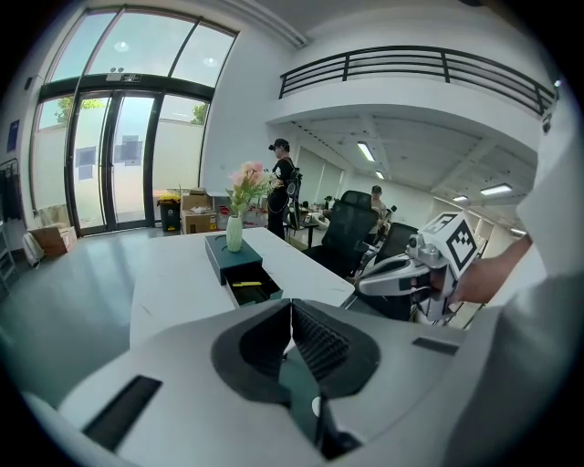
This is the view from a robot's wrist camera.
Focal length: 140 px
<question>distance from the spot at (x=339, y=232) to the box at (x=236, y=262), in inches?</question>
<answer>around 50.0 inches</answer>
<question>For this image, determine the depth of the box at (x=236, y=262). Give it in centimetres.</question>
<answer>around 42.3 centimetres</answer>
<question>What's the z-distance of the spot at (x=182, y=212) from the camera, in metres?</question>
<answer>around 1.864 metres</answer>
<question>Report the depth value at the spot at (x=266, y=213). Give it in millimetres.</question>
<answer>around 2778 millimetres</answer>
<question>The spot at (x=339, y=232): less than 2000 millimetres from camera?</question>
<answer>yep</answer>
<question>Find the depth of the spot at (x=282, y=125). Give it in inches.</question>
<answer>around 114.5 inches</answer>
